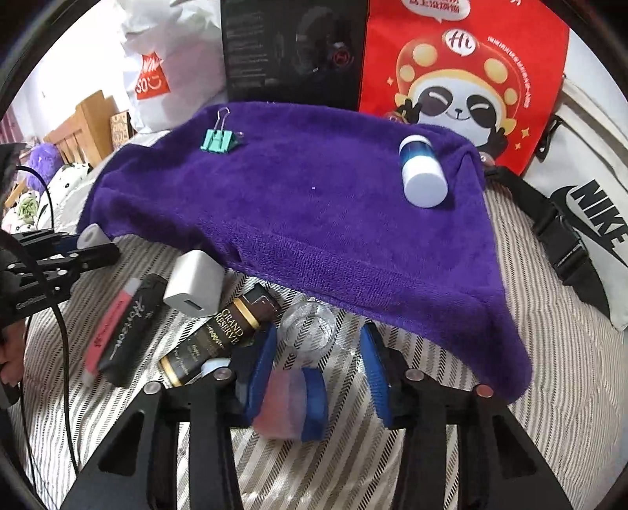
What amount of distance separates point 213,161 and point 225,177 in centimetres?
4.2

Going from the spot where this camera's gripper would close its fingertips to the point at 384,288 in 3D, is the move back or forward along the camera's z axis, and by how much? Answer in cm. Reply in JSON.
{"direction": "back", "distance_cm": 2.4}

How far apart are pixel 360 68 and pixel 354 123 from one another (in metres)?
0.082

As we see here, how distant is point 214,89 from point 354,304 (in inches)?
15.31

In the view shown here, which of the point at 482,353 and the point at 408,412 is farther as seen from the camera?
the point at 482,353

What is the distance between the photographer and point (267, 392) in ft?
0.299

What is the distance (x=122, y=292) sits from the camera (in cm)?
12.4

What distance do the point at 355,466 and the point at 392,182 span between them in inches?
8.30

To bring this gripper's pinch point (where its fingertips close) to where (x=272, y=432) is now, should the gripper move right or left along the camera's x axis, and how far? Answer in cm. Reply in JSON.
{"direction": "left", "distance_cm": 2.1}

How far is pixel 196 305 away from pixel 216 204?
98mm

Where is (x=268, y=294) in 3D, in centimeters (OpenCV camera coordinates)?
(-2.8, 1.5, 13.0)

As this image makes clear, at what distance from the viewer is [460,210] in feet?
0.545

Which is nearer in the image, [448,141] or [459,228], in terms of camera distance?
[459,228]

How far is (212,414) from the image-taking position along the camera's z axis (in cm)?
5.5

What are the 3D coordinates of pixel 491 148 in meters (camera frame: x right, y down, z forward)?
(0.203, -0.139, 0.205)

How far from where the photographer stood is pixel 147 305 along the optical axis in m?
0.120

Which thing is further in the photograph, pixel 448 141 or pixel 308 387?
pixel 448 141

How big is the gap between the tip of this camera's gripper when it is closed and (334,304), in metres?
0.017

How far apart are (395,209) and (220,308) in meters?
0.144

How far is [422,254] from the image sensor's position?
155 millimetres

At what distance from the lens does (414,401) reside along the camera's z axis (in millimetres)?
65

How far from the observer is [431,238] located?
0.164m

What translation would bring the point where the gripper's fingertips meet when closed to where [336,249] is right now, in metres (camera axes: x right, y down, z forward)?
(0.010, -0.048, 0.025)

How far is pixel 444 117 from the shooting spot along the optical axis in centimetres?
20.3

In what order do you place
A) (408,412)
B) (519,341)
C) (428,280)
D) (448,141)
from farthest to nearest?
(448,141)
(428,280)
(519,341)
(408,412)

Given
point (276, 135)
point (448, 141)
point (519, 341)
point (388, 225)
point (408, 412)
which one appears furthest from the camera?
point (276, 135)

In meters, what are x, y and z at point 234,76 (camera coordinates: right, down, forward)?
(-0.127, -0.284, 0.261)
